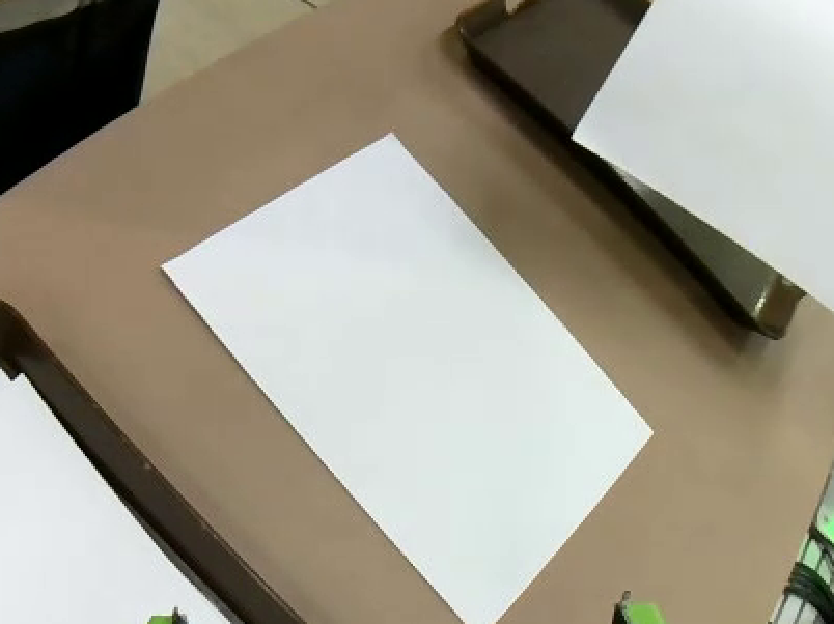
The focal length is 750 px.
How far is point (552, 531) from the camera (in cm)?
47.4
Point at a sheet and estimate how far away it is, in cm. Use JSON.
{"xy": [364, 301], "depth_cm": 48.1}
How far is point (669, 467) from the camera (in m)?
0.527
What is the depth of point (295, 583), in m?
0.404
